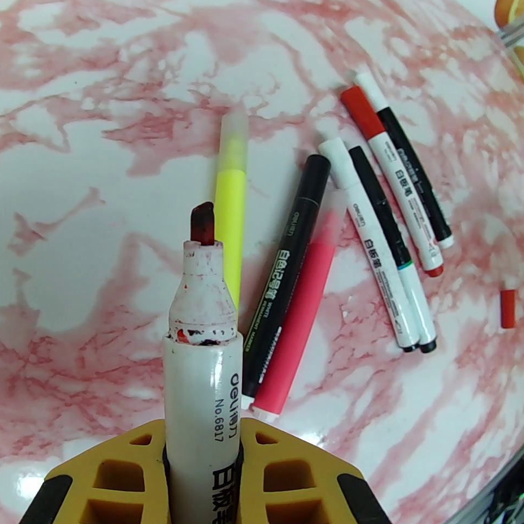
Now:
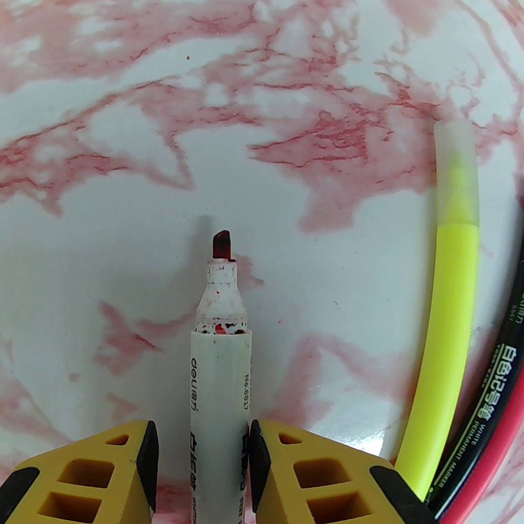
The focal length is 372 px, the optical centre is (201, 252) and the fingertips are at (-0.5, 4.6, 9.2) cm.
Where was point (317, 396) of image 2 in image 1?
[138, 272]
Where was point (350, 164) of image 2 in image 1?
[161, 141]
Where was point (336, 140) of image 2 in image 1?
[154, 128]
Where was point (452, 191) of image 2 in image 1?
[227, 152]
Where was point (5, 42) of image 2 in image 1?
out of view
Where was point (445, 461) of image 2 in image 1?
[246, 332]
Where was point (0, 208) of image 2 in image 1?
out of view
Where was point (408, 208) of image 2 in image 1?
[198, 164]
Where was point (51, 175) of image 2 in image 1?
out of view
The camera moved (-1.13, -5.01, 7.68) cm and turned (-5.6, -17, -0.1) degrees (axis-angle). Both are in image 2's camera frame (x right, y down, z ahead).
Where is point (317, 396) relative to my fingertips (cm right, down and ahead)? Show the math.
Match in image 1: (138, 272)
Lens distortion: too large to triangulate
Estimated depth ≈ 9.8 cm
Right of the camera ≈ 3.4 cm
Down from the camera ≈ 4.2 cm
From the fingertips = (right, down, depth) - fingertips = (3.4, 4.2, 9.8) - (-0.5, 4.6, 9.2) = (3.9, -0.4, 0.6) cm
Between the fingers? maybe
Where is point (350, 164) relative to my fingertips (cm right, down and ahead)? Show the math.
Match in image 1: (161, 141)
Lens distortion: too large to triangulate
Estimated depth ≈ 10.3 cm
Right of the camera ≈ 4.5 cm
Down from the camera ≈ -2.7 cm
From the fingertips = (right, down, depth) - fingertips = (4.5, -2.7, 10.3) - (-0.5, 4.6, 9.2) = (5.0, -7.3, 1.1) cm
Between the fingers? no
